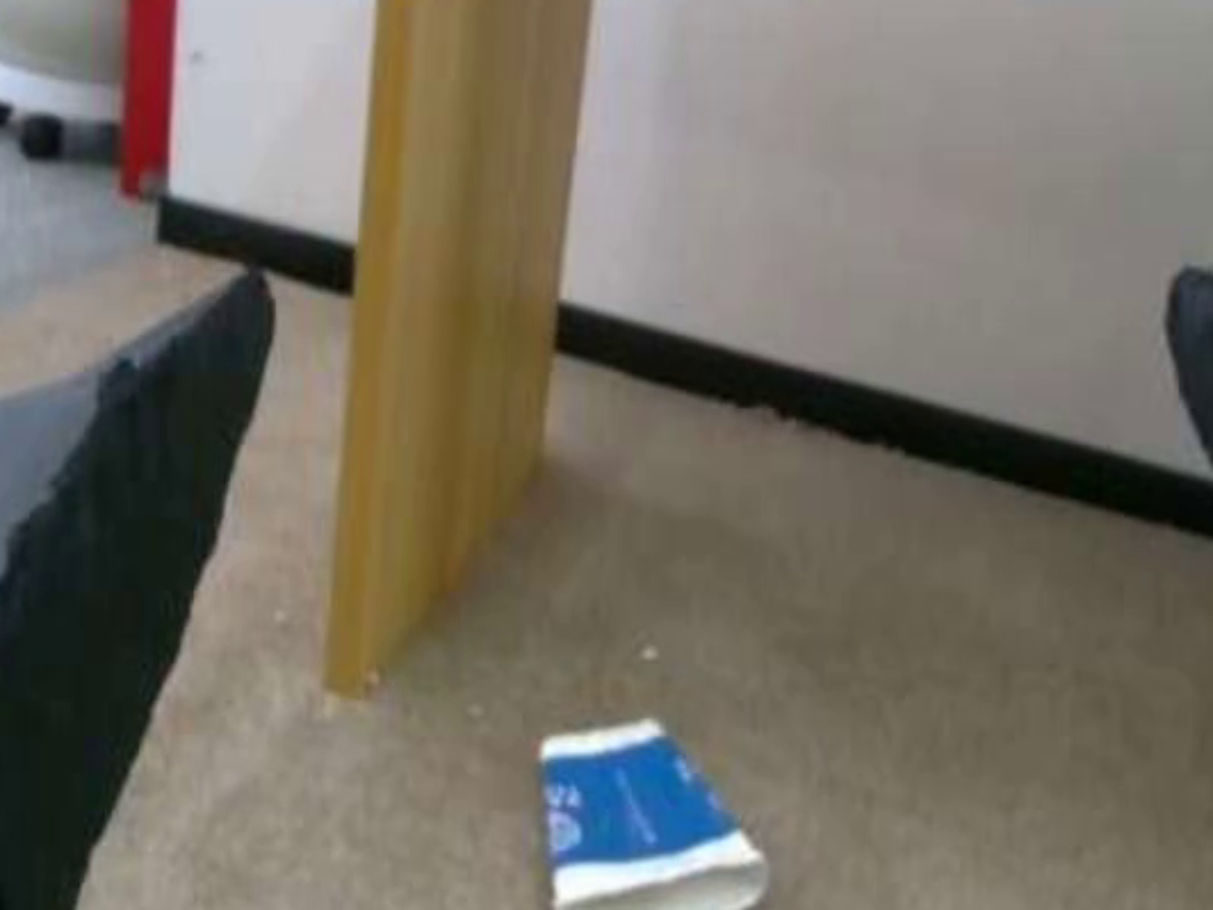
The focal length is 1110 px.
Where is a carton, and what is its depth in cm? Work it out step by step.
Pixel: (648, 858)
Edges: (546, 839), (736, 819)
Apparent size = √((736 - 546)² + (839 - 819)²) = 191 px
Physical size ≈ 10.6 cm
Distance from the camera = focal length · physical size / apparent size = 1110 · 10.6 / 191 = 61.6 cm
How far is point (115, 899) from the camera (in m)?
0.531
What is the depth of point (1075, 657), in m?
0.898
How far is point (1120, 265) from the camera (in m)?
1.162
